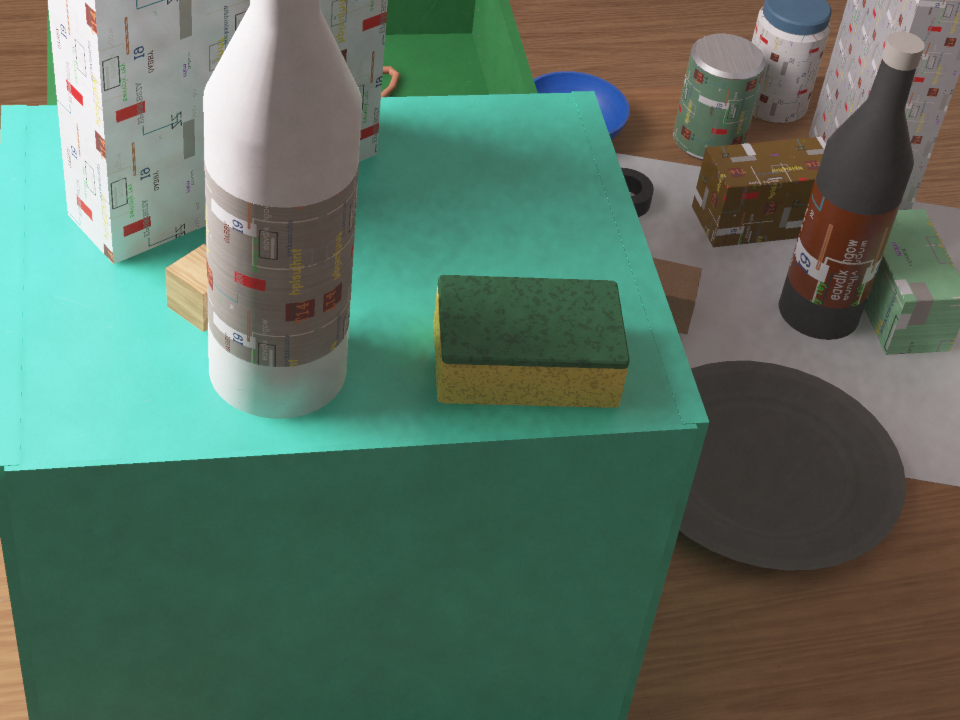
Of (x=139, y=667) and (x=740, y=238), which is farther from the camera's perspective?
(x=740, y=238)

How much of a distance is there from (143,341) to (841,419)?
0.733 m

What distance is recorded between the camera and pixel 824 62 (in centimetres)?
317.9

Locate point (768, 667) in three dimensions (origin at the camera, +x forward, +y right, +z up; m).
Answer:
(1.329, 0.220, -0.235)

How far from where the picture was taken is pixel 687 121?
174.0 cm

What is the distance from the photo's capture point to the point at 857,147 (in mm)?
1456

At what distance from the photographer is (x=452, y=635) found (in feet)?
3.519

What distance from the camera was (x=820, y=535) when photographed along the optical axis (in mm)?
1414

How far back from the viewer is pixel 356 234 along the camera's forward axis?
3.463ft

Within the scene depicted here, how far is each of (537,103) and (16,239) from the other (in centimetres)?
35.6

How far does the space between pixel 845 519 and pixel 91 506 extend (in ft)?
2.340

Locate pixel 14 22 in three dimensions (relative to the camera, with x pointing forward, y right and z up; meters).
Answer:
(3.027, -0.809, 0.587)

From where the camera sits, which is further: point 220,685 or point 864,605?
point 864,605

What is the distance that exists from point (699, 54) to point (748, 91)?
60 mm

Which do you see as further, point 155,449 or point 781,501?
point 781,501

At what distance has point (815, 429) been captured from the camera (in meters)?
1.504

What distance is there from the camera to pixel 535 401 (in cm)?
96.4
